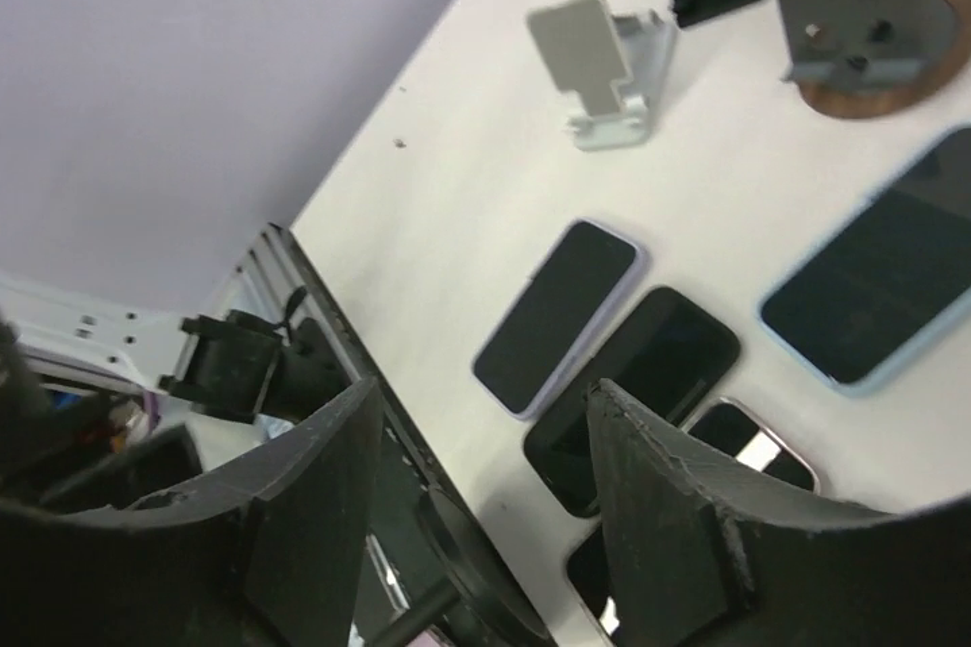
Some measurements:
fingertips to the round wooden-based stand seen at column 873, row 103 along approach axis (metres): 0.235
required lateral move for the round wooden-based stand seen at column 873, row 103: right
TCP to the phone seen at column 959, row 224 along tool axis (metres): 0.142
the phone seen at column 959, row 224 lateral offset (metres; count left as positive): -0.239
